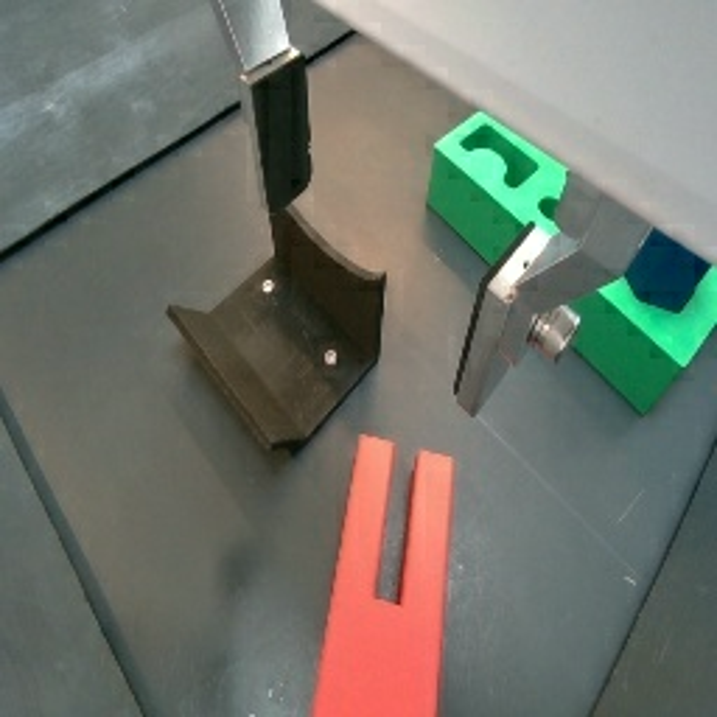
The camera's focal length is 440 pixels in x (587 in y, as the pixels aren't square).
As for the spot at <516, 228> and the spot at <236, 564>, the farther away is the spot at <516, 228>.
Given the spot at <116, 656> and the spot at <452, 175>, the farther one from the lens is the spot at <452, 175>.
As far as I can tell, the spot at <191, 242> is three hundred ninety-nine millimetres from the camera.
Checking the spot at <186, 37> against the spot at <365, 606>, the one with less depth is the spot at <365, 606>.
